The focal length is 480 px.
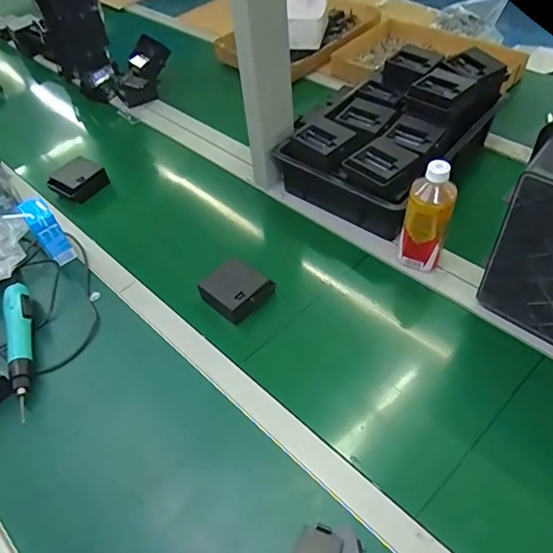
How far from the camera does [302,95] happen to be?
1.283 m

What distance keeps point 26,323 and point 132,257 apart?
327mm

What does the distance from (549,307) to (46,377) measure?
28.14 inches

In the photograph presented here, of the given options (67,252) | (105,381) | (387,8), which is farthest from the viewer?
(387,8)

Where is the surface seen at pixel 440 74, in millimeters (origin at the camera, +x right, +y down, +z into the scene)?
(303, -374, 882)

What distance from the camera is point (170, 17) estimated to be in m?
1.722

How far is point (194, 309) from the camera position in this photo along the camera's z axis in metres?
1.160

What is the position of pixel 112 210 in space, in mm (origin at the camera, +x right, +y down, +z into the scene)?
(-354, -142, 1031)

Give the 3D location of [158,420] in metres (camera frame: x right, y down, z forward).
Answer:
(-0.159, 0.195, 0.646)

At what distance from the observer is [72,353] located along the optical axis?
0.731 meters

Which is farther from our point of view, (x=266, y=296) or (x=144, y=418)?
(x=266, y=296)

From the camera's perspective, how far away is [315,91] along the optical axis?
4.182 ft

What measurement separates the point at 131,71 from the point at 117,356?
842 millimetres

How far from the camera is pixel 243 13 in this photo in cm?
71.3

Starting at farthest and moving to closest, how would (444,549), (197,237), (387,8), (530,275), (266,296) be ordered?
(387,8), (197,237), (266,296), (530,275), (444,549)

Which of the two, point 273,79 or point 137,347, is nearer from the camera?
point 137,347

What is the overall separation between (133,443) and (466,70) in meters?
0.858

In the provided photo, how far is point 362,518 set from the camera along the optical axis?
1.837 ft

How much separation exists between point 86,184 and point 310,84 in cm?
64.1

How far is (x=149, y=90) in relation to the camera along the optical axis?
1217 millimetres

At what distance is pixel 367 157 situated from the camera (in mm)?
798

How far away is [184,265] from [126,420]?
1.760 ft

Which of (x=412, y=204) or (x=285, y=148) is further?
(x=285, y=148)
